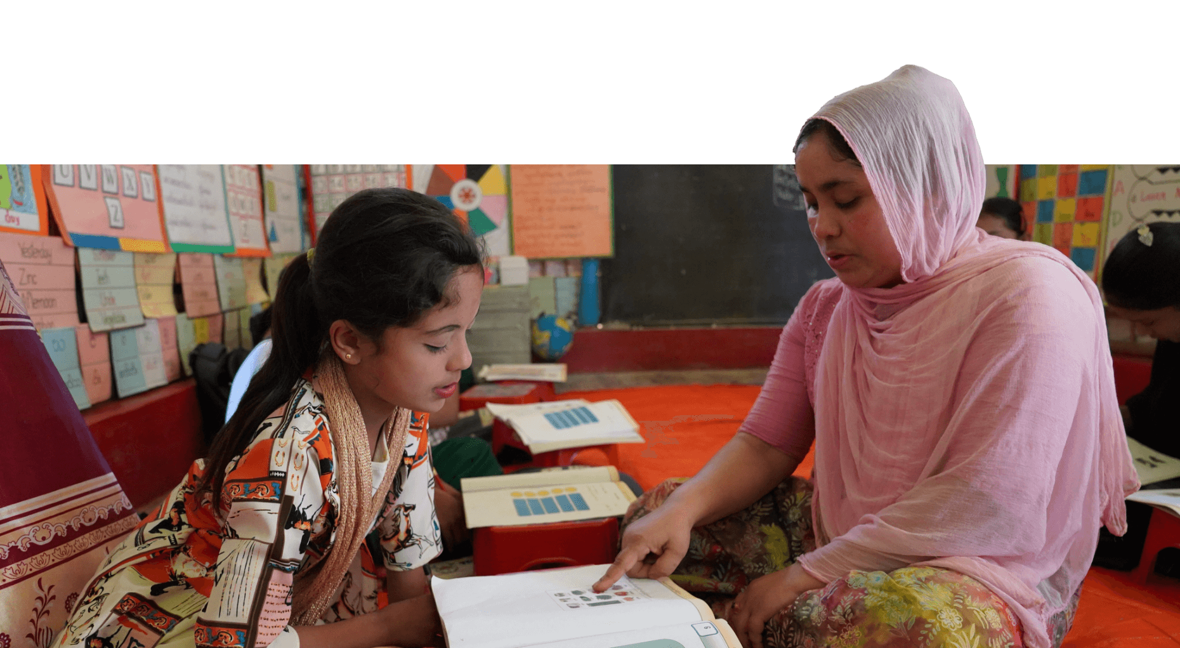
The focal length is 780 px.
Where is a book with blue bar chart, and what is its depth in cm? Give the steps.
Location: (545, 497)
Endpoints: (463, 503), (632, 491)
Size in pixels = √((632 − 463)² + (503 − 491)²) = 169 px
Actual size ≈ 27.4 cm
Distance from the camera = focal length × actual size ÷ size in pixels = 780 × 27.4 ÷ 169 = 126.5 cm
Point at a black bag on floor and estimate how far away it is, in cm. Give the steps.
Location: (214, 383)
Endpoints: (208, 444), (219, 343)
Size in pixels = √((219 − 208)² + (444 − 343)²) = 102 px
Actual size ≈ 23.9 cm
Distance from the camera = focal length × actual size ÷ size in pixels = 780 × 23.9 ÷ 102 = 182.8 cm
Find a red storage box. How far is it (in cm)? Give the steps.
Location: (544, 546)
Endpoints: (473, 553), (617, 538)
Size in pixels = √((617 − 473)² + (553 − 538)²) = 145 px
Actual size ≈ 21.6 cm
Distance from the camera = focal length × actual size ÷ size in pixels = 780 × 21.6 ÷ 145 = 116.2 cm
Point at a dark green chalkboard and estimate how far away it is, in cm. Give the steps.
Location: (708, 244)
Endpoints: (604, 261), (814, 242)
Size in pixels = √((814 − 604)² + (261 − 242)²) = 211 px
Actual size ≈ 83.1 cm
Distance from the camera = focal length × actual size ÷ size in pixels = 780 × 83.1 ÷ 211 = 307.2 cm
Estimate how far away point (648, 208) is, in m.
3.053
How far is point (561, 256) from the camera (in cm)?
304.1
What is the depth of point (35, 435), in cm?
96.0
